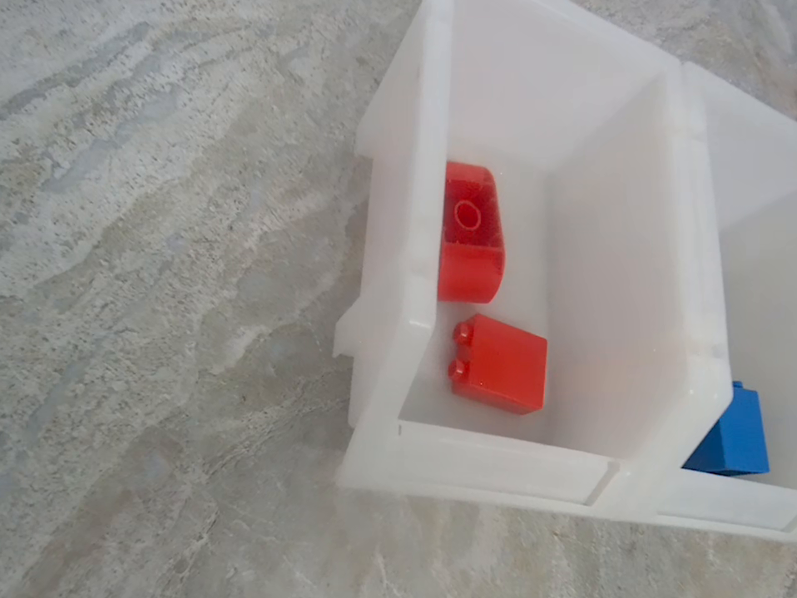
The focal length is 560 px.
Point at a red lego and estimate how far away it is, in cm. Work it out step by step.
Pixel: (499, 367)
Edge pixels: (457, 351), (544, 378)
Apparent size = sqrt((544 - 457)**2 + (378 - 351)**2) = 91 px
Physical size ~ 4.1 cm
Depth = focal length * physical size / apparent size = 560 * 4.1 / 91 = 25.2 cm
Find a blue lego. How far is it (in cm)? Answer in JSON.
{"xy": [732, 453], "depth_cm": 26.5}
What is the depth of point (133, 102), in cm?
22.3
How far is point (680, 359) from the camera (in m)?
0.204
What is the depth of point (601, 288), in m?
0.250
